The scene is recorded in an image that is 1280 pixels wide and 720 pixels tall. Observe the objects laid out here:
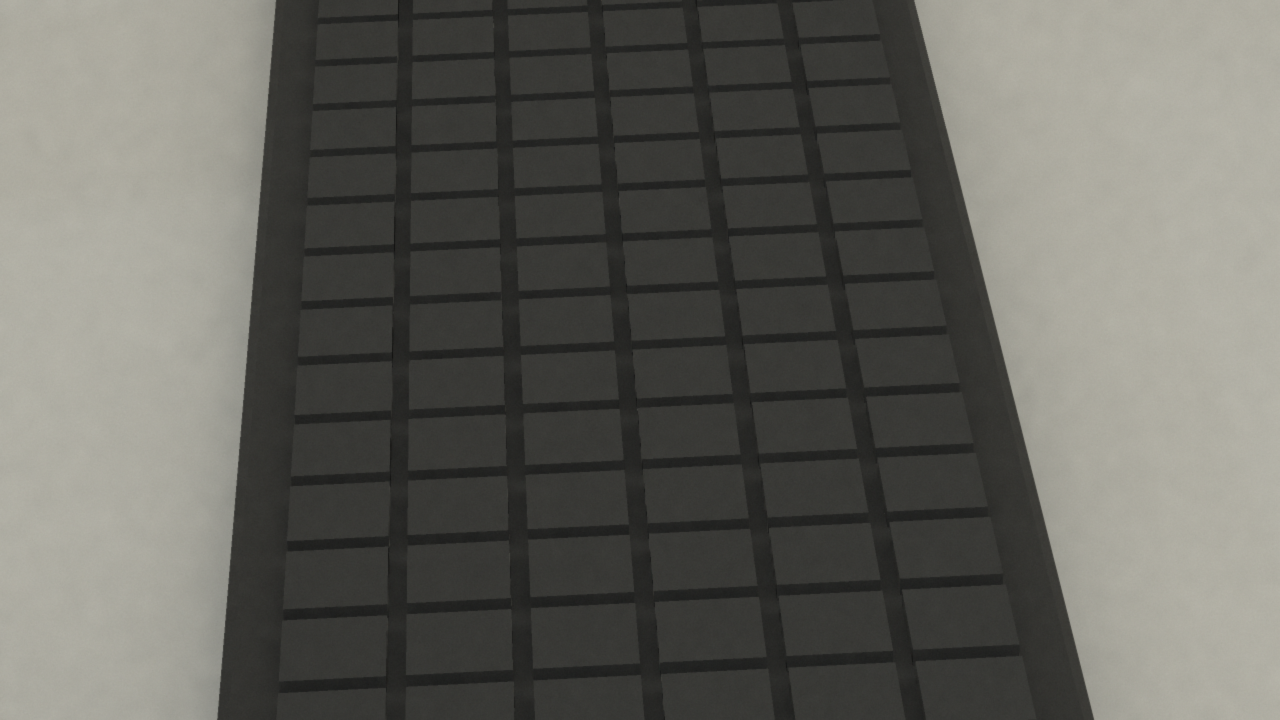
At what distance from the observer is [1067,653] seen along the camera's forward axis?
578 millimetres

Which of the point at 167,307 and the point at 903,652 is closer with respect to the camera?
the point at 903,652

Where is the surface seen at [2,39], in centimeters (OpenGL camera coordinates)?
(-13.3, 6.7, -80.3)

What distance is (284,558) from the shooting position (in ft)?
1.989

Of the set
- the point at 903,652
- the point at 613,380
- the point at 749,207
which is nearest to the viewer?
the point at 903,652

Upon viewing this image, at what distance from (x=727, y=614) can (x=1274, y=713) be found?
0.085 meters

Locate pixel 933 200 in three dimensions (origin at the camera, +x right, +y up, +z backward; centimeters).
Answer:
(5.4, 2.9, -70.2)

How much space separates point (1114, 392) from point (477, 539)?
0.417ft

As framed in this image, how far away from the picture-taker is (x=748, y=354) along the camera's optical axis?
0.650 meters

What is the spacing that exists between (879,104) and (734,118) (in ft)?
0.092

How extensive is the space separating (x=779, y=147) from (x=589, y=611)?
0.154 meters

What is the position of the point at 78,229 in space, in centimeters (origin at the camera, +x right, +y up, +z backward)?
(-10.7, 2.5, -73.1)

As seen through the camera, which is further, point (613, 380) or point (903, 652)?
point (613, 380)

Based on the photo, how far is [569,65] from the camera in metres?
0.747

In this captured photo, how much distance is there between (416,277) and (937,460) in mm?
109

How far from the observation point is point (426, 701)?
56.7cm

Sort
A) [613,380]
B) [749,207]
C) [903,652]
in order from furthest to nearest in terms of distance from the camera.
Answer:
1. [749,207]
2. [613,380]
3. [903,652]

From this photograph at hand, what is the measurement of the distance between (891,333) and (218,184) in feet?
0.510

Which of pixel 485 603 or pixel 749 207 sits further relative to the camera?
pixel 749 207

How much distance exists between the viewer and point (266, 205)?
2.323 feet

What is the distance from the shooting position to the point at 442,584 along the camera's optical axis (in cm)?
59.3

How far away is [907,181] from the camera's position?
0.702 meters

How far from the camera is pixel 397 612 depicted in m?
0.593
